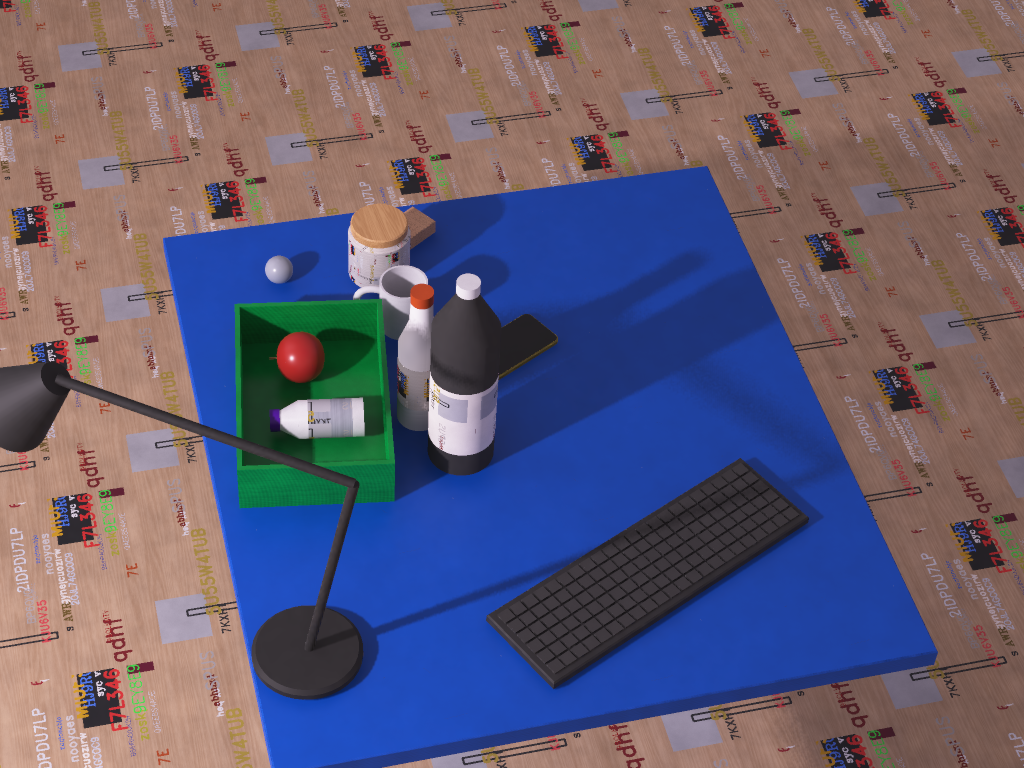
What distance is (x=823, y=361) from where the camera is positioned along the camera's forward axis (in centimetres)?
403.4

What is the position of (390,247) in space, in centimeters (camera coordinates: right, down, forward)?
(-17.0, -19.1, 298.0)

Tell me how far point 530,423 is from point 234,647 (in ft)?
2.896

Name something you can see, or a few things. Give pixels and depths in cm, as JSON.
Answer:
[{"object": "keyboard", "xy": [645, 572], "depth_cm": 269.0}, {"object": "jar", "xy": [377, 243], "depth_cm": 296.7}]

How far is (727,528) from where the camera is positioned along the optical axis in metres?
2.747

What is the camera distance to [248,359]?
9.615 ft

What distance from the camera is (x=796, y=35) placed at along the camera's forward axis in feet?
15.510

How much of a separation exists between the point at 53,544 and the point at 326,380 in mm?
945

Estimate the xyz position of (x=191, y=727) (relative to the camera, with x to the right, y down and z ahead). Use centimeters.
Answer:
(-51.1, 54.8, 340.2)

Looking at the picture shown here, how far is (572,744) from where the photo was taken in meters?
3.415

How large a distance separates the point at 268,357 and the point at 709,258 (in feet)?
2.189

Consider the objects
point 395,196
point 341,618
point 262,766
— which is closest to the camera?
point 341,618

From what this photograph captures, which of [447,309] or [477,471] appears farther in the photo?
[477,471]

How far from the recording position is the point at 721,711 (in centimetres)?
347.3

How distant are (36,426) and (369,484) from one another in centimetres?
53.5

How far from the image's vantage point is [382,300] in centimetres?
294.0

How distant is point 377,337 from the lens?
9.678 feet

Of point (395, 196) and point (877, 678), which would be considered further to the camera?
point (395, 196)
